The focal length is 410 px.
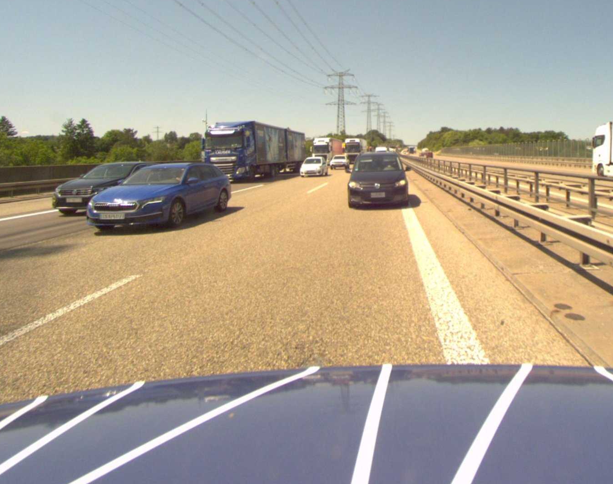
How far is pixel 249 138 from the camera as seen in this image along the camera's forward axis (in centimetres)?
2554

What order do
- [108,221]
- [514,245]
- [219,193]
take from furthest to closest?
1. [219,193]
2. [108,221]
3. [514,245]

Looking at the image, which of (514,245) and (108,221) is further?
(108,221)

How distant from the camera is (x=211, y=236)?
9633mm

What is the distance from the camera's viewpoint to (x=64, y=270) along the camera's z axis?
7.52m

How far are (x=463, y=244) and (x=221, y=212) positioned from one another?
24.8 ft

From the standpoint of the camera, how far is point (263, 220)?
1150cm

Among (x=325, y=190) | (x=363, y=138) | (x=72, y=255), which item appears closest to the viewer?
(x=72, y=255)

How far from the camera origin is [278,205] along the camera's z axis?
14.7 meters

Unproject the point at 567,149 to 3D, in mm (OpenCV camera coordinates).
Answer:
(34431, -11642, 48111)

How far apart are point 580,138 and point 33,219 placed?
52149 millimetres

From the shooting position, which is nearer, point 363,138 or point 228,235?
point 228,235

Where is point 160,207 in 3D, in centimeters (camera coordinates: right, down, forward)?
(-306, -82, 979)

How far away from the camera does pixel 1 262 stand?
8.41 meters

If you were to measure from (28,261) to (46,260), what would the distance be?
0.32m

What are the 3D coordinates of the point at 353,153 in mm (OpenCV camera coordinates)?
(7200, -13128, 60690)

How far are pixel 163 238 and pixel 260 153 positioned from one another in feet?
63.7

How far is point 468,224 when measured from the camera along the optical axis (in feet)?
28.0

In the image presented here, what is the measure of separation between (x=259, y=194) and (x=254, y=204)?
3.62 m

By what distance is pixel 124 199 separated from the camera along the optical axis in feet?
32.0

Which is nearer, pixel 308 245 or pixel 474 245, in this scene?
pixel 474 245

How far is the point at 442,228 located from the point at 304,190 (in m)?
11.8

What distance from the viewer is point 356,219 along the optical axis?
10.7m
